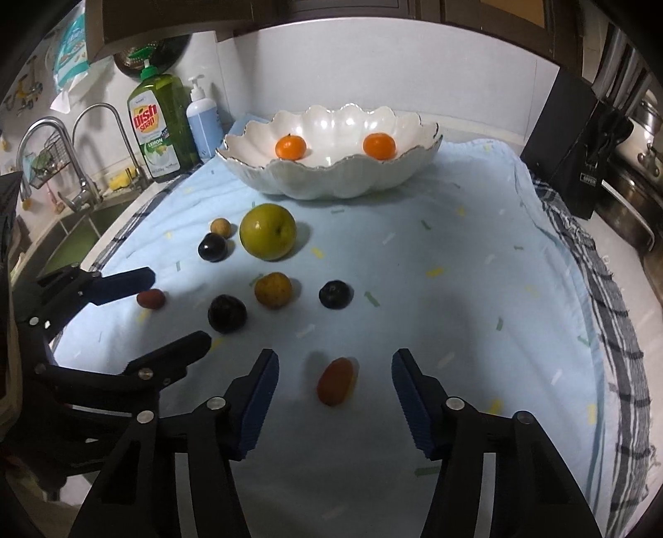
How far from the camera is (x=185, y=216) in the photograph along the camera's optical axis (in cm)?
27.8

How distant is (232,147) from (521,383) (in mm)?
396

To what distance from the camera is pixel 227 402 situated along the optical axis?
73mm

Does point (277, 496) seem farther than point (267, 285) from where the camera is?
No

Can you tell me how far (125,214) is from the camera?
341mm

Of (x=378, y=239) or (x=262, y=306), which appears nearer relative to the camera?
(x=262, y=306)

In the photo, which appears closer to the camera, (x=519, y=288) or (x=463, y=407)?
(x=463, y=407)

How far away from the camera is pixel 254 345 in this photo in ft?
0.536

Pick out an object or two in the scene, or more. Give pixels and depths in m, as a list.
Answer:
- small reddish fruit (335, 380): 0.136 m
- blue cloth (476, 290): 0.177 m
- white bowl (331, 181): 0.215 m

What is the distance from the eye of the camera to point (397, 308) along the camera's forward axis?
0.174 metres

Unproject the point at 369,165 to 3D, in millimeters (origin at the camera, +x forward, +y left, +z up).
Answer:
(198, -28, 101)

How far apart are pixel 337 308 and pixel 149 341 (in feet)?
0.520

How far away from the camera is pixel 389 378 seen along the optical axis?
0.466 feet

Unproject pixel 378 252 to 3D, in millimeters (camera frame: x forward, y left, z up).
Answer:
(212, -36, 27)

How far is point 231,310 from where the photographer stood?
0.534ft

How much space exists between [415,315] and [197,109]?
1.566 feet

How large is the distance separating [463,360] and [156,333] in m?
0.231

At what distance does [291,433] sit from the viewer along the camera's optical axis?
4.89 inches
